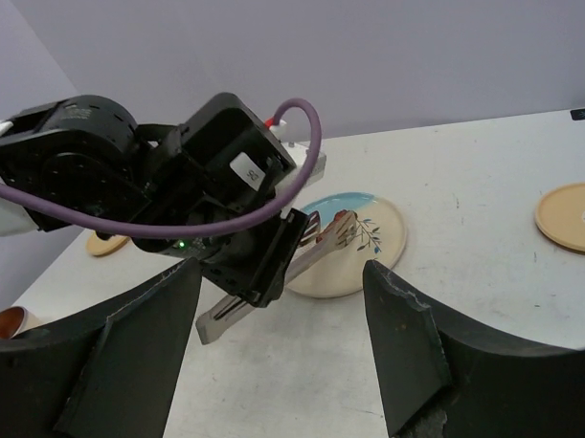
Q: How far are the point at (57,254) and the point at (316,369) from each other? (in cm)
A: roughly 75.7 centimetres
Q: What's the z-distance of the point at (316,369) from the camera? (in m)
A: roughly 0.424 metres
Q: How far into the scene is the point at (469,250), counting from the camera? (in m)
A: roughly 0.479 metres
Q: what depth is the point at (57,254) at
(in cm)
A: roughly 89.3 centimetres
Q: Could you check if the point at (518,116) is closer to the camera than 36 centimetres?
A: no
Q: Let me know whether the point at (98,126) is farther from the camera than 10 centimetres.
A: yes
